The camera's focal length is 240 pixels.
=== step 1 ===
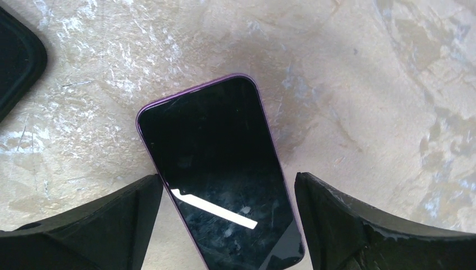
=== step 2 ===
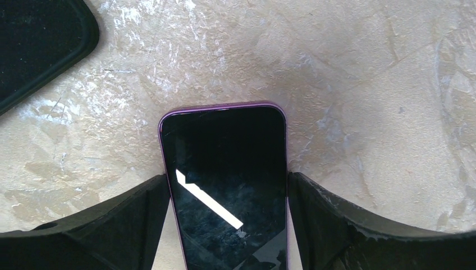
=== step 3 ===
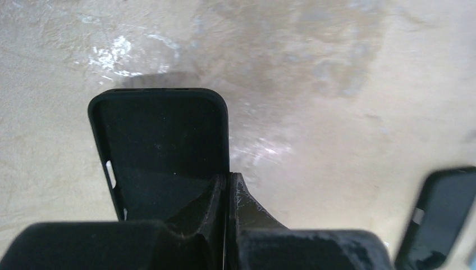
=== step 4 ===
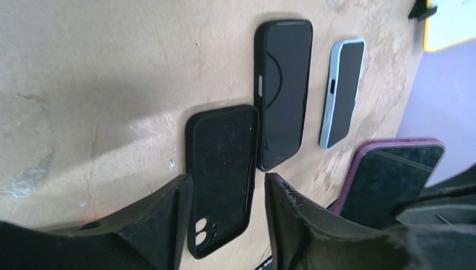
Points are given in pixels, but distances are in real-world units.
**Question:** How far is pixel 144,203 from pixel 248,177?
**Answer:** ~168 mm.

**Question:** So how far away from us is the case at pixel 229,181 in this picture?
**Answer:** ~239 mm.

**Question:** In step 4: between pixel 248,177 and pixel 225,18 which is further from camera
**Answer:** Pixel 248,177.

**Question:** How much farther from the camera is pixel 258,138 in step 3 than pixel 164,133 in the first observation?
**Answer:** 61 mm.

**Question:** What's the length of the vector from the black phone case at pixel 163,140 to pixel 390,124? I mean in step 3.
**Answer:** ~196 mm.

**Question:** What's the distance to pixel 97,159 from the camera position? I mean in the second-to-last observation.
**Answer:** ~171 mm.

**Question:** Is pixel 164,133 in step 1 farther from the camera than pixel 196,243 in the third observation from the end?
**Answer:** No.

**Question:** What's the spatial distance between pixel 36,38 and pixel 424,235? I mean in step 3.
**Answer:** ~395 mm.

